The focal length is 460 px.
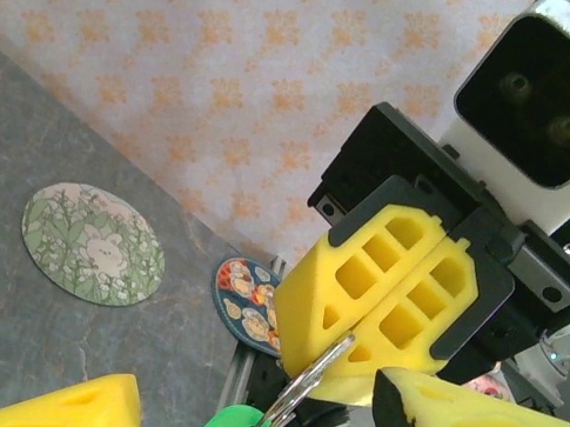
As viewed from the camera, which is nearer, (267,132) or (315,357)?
(315,357)

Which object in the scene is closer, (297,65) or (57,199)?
(57,199)

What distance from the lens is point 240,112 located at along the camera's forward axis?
0.71m

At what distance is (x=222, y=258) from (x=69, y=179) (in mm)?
248

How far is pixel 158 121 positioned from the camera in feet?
2.41

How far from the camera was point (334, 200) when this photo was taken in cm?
20.8

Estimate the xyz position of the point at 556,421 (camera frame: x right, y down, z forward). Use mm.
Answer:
(40, 31, 70)

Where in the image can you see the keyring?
(307,375)

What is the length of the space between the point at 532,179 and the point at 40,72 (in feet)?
2.55

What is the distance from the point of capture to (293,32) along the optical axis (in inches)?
25.48

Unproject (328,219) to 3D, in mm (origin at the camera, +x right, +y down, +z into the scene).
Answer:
(20, 3, 214)

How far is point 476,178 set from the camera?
178mm

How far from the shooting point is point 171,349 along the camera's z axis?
1.710 ft

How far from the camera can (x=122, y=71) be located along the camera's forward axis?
0.70 metres

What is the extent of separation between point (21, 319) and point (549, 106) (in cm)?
45.0

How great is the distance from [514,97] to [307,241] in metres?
0.67

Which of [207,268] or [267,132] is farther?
[267,132]

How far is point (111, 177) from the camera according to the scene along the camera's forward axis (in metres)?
0.64
